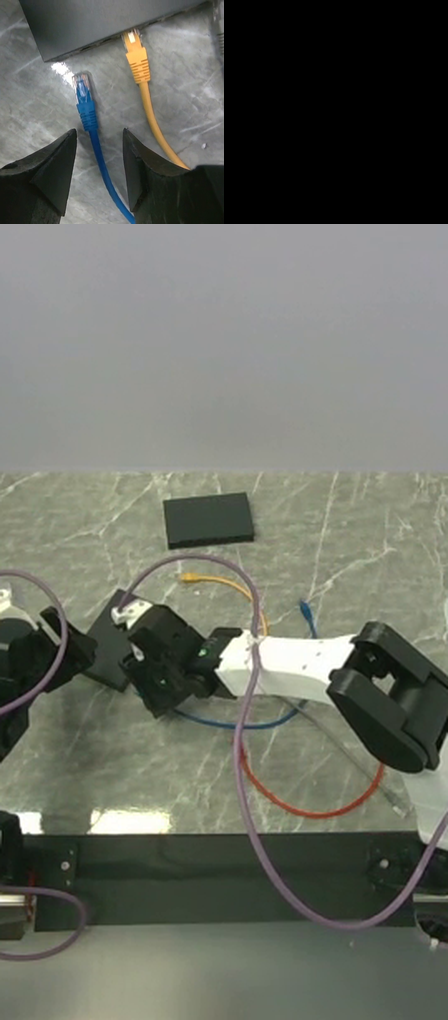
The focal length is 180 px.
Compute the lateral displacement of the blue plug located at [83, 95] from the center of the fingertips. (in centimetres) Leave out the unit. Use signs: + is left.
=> 1.1
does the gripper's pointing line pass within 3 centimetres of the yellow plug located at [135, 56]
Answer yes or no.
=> No
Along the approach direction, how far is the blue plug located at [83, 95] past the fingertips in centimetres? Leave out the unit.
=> 1.4
